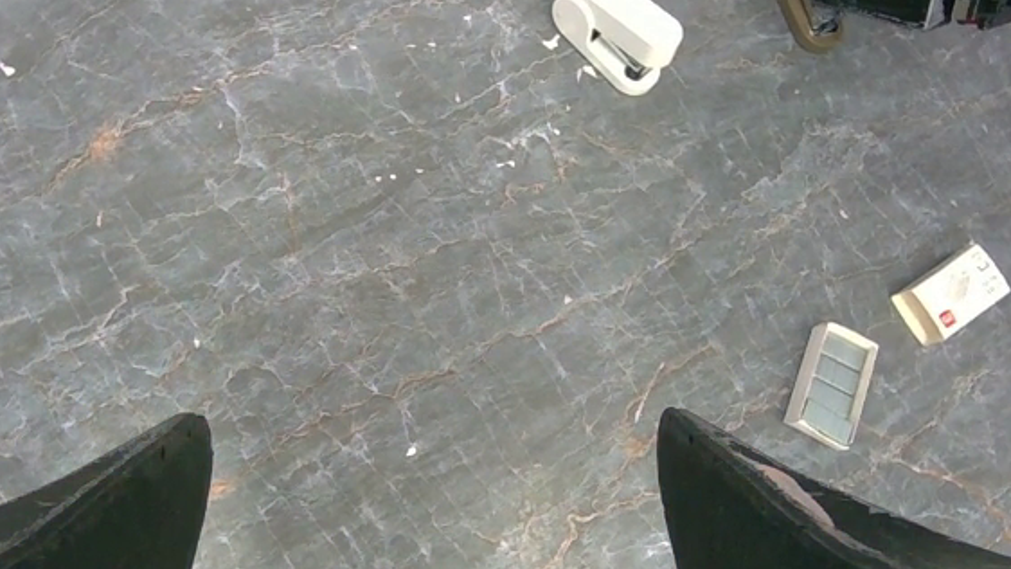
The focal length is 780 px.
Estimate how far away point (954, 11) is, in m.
0.352
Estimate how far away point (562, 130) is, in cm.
40.0
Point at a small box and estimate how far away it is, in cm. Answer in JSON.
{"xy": [959, 287], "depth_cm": 40.1}
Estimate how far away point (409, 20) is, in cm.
39.9
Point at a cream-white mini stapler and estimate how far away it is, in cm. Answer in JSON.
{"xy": [616, 24], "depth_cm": 38.3}
